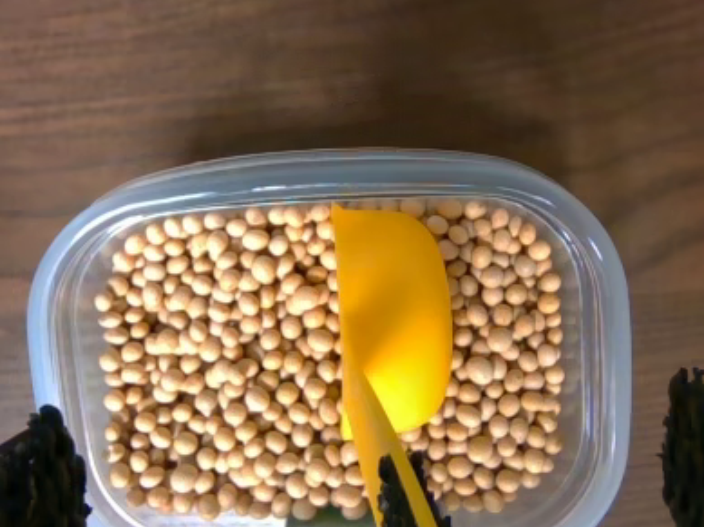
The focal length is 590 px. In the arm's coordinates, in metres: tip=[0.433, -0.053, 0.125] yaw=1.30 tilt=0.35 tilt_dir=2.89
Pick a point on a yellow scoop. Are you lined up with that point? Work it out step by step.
Yellow scoop: pixel (391, 274)
Spot straight below the gripper: (354, 378)
Gap right in the image ≈ 0.009 m
Gap up in the image ≈ 0.023 m
Image right, in the arm's axes = (cos(yaw), sin(yaw)) = (cos(1.30), sin(1.30)) = (0.267, 0.964)
Image up, in the arm's axes = (-sin(yaw), cos(yaw)) = (-0.964, 0.267)
Move = gap right × image right + gap up × image up = 0.009 × (0.267, 0.964) + 0.023 × (-0.964, 0.267) = (-0.020, 0.015) m
Target = tip + move = (0.433, -0.053) + (-0.020, 0.015) = (0.413, -0.038) m
Length of the move = √((-0.020)² + 0.015²) = 0.025 m
Lined up (within 0.02 m)? 0.025 ≥ 0.02, so no
